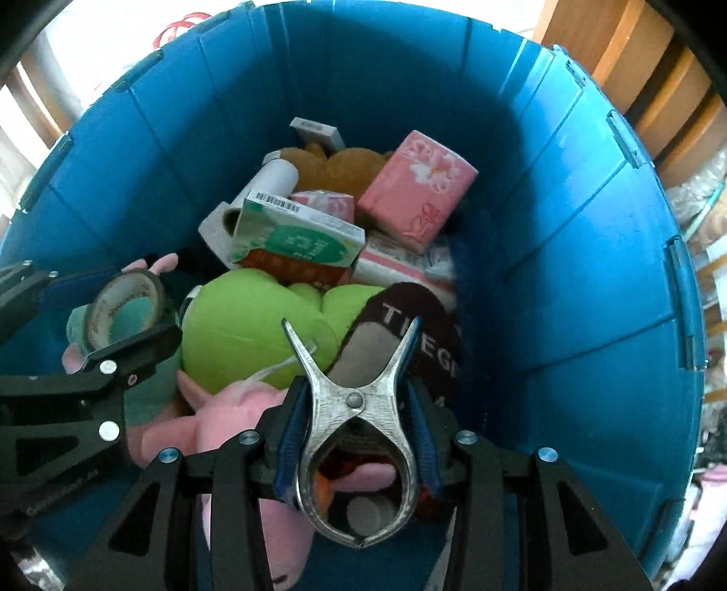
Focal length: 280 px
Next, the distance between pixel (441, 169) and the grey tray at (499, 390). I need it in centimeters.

can't see any grey tray

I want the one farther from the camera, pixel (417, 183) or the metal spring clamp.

pixel (417, 183)

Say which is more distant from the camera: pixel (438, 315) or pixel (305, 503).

pixel (438, 315)

